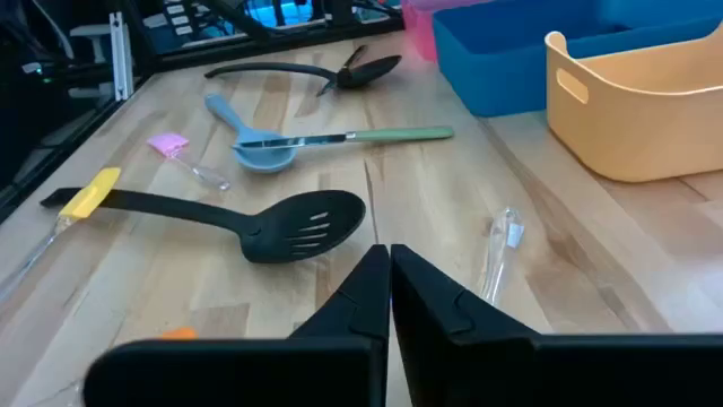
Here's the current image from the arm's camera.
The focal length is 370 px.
Along the camera's viewing axis, the spot at (66, 132) is 19 in out.
In camera coordinates, the spot at (53, 344) has a depth of 9 in.
A string stretched from the spot at (334, 232) to the spot at (183, 48) would measure 25 in.
The spot at (541, 239) appears at a camera distance of 10 in.
In this image, the depth of the spot at (375, 210) is roughly 12 in.
The estimated depth of the spot at (183, 48) from the camera is 27 in.
The distance of the spot at (541, 239) from the spot at (624, 117) is about 3 in.
